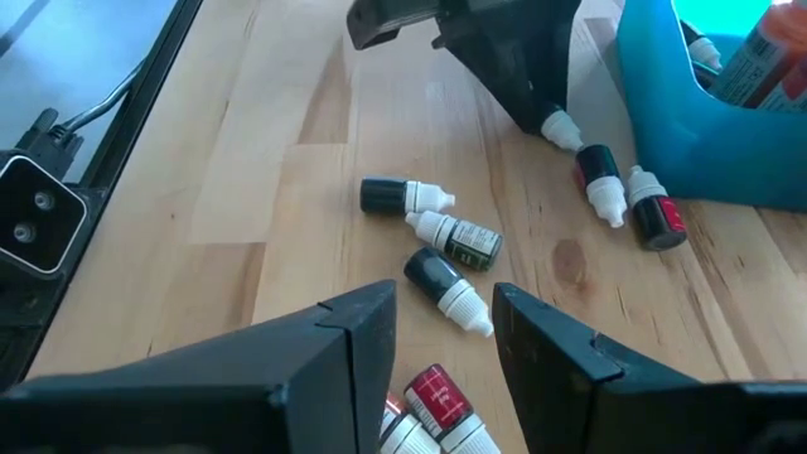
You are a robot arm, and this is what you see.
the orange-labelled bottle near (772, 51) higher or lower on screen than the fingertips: higher
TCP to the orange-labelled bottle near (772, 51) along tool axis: 12 cm
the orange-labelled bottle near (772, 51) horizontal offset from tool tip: 16 cm to the right
